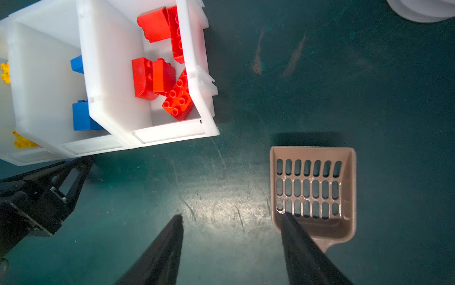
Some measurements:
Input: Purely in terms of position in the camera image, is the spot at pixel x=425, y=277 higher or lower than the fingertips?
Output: lower
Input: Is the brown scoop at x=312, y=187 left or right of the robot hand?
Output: right
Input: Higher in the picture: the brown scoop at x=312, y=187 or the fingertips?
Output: the brown scoop at x=312, y=187
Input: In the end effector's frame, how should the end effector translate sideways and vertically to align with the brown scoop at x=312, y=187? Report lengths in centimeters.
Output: 10.7 cm right; 6.1 cm down
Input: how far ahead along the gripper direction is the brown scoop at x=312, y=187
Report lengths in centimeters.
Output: about 8.7 cm
